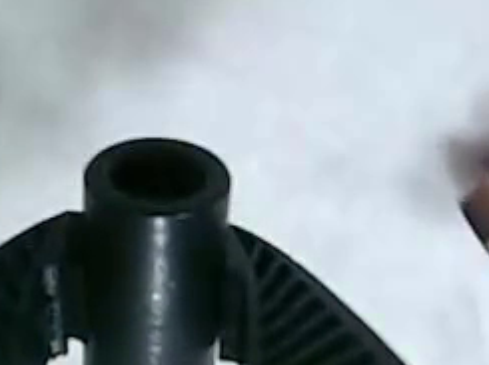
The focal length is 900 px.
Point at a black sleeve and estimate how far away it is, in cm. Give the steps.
Pixel: (156, 280)
Opposite edges: (42, 283), (248, 283)
Size in the image = 248 - 42 = 206 px
True size ≈ 2.7 cm
Distance from the camera = focal length * true size / size in the image = 900 * 2.7 / 206 = 11.8 cm
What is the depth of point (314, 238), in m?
0.162
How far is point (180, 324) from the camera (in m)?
0.120
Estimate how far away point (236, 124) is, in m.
0.151
